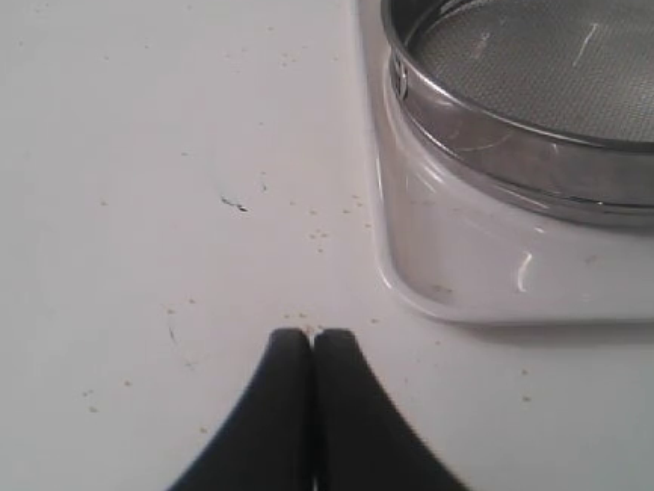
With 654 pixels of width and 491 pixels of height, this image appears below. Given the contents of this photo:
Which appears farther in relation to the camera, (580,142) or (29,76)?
(29,76)

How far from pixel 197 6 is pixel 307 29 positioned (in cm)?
7.2

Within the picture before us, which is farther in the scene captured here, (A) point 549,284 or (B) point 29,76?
(B) point 29,76

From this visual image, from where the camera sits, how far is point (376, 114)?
14.24 inches

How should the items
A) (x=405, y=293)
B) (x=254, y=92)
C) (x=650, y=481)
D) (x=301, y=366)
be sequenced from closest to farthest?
(x=301, y=366), (x=650, y=481), (x=405, y=293), (x=254, y=92)

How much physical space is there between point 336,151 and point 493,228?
0.08 meters

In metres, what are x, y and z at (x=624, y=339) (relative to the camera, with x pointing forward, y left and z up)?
(0.279, -0.107, -0.033)

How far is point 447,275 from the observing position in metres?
0.30

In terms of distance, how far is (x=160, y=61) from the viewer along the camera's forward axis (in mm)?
399

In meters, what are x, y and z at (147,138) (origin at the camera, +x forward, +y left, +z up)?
(0.356, 0.087, 0.052)

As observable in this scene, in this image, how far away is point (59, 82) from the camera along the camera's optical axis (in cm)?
38.7

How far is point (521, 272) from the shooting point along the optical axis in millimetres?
297

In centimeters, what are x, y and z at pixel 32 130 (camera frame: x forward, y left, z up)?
(36.0, 14.6, 5.7)

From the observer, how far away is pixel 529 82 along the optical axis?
0.37 m

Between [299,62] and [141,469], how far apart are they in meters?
0.23

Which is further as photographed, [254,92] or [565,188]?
[254,92]

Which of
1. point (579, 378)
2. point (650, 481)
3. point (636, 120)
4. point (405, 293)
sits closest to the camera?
point (650, 481)

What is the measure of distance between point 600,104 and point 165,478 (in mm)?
258

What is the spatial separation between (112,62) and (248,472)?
360mm

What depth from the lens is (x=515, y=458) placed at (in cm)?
24.8

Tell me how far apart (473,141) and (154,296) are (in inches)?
5.61

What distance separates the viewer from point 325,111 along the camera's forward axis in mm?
368

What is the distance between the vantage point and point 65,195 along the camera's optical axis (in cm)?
33.0
